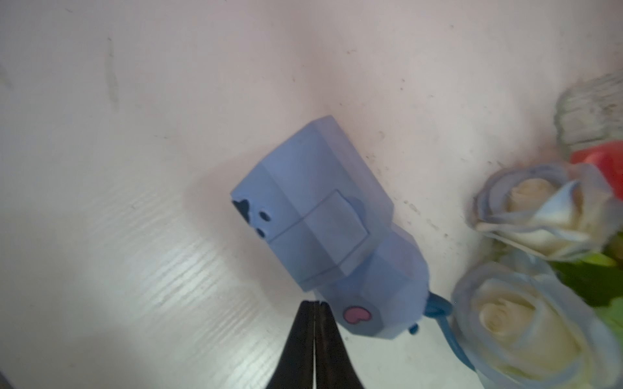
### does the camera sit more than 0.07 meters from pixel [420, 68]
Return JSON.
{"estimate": true}

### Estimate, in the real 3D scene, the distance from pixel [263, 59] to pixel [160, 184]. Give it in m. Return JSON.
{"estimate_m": 0.092}

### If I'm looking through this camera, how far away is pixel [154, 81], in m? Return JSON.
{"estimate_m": 0.123}

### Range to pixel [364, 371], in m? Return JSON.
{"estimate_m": 0.135}

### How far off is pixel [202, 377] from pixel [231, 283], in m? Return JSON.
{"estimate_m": 0.048}

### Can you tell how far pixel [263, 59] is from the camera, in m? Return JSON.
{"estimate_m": 0.136}

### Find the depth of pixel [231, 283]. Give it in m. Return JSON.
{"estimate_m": 0.126}

